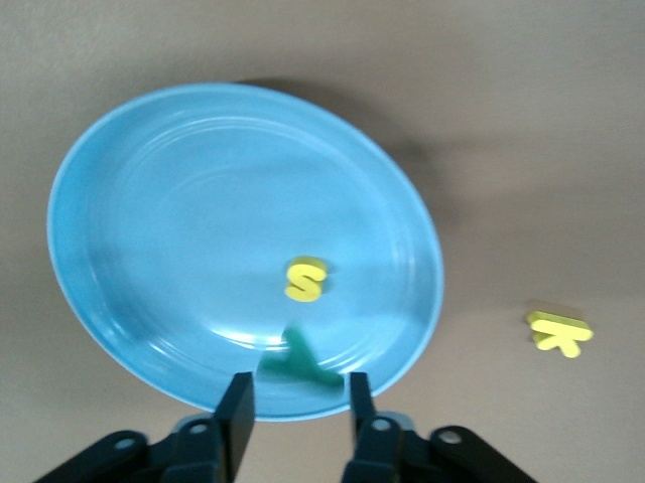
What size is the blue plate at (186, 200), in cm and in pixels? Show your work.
Actual size ~ 18.9 cm
Edge pixels: (64, 161), (426, 342)
Apparent size = sqrt((426 - 64)**2 + (342 - 161)**2) = 405 px
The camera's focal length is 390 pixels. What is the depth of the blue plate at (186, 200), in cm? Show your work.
Distance = focal length * actual size / apparent size = 390 * 18.9 / 405 = 18.2 cm
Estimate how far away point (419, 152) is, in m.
0.179
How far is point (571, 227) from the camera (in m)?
0.190
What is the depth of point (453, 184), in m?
0.185
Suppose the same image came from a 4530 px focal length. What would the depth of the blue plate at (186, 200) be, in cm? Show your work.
Distance = focal length * actual size / apparent size = 4530 * 18.9 / 405 = 211.4 cm
